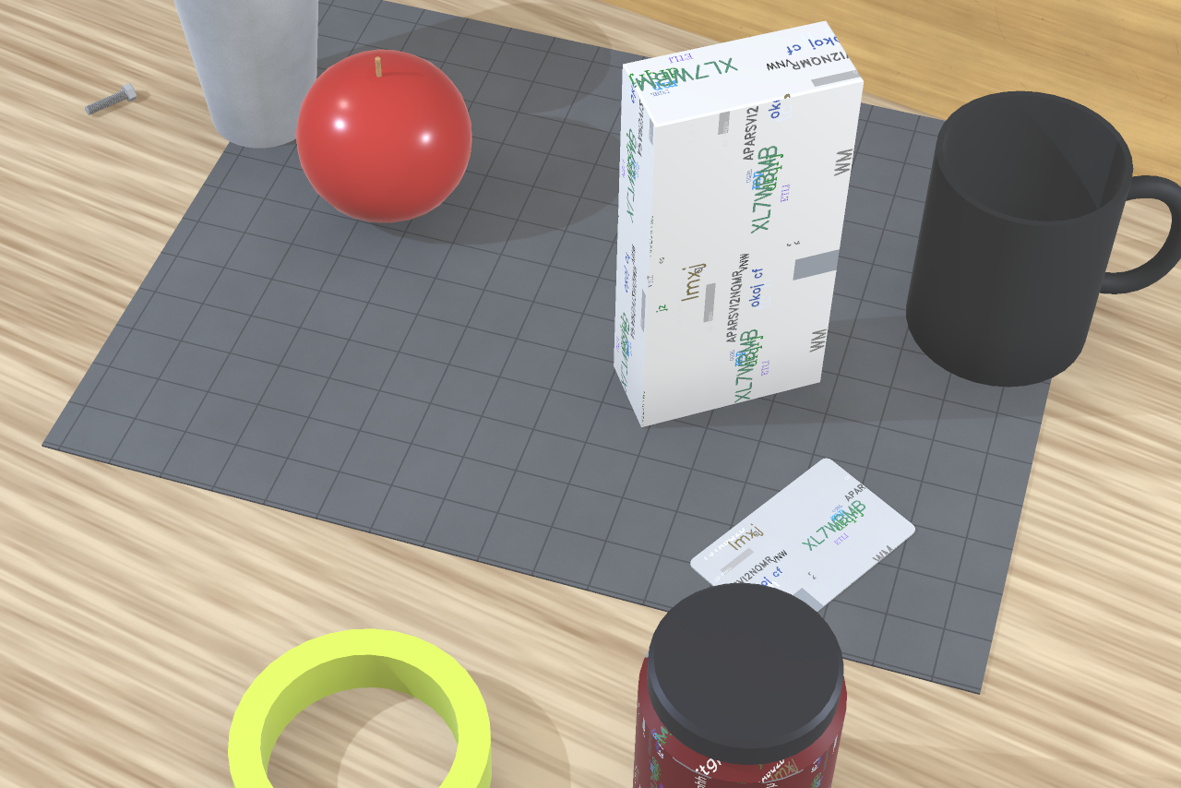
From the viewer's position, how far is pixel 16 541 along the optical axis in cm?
89.7

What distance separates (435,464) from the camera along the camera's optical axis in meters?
0.925

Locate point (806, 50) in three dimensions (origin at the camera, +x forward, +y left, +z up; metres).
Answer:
(0.830, -0.085, 0.135)

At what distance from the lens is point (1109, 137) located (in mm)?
919

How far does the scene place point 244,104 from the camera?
102.7 centimetres

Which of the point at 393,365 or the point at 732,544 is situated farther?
the point at 393,365

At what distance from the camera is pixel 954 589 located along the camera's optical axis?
88.5cm

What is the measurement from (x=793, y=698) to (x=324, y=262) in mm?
378

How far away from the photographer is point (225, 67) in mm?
1007

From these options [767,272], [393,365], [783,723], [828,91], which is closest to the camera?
[783,723]

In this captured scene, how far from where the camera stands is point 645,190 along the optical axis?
2.745ft

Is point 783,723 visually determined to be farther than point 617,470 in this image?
No

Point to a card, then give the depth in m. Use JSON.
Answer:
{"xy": [807, 538], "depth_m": 0.900}

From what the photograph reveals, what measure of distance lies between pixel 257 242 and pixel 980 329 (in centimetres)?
34.4

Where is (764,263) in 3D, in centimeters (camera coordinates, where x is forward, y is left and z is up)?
(88.2, -7.3, 5.5)

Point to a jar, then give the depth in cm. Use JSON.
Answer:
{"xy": [740, 694], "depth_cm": 72.9}

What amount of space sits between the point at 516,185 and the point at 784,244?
20.4 centimetres

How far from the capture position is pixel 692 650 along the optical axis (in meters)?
0.740

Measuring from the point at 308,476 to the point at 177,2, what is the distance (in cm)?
24.2
